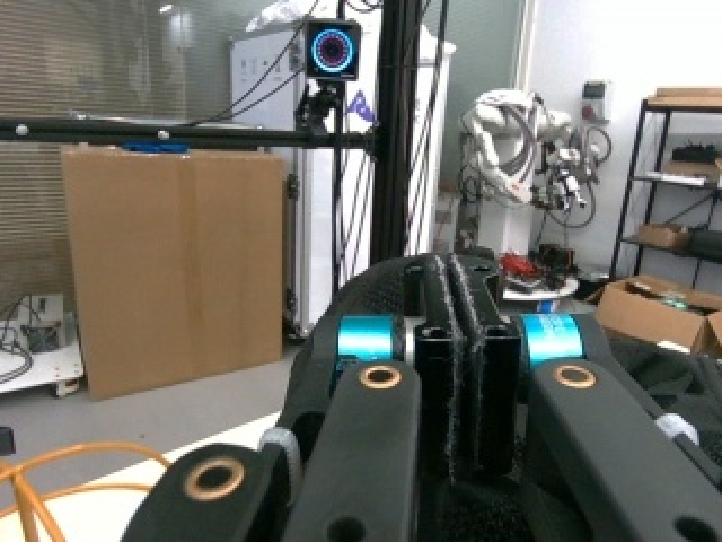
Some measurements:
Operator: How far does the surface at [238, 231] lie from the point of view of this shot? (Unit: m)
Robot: 1.99 meters
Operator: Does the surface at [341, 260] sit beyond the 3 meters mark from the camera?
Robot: no
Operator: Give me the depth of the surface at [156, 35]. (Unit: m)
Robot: 2.37 meters
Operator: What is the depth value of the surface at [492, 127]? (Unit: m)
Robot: 2.81 meters
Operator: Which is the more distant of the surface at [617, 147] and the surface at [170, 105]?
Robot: the surface at [617, 147]
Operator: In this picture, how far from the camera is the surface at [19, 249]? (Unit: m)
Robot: 2.33 meters
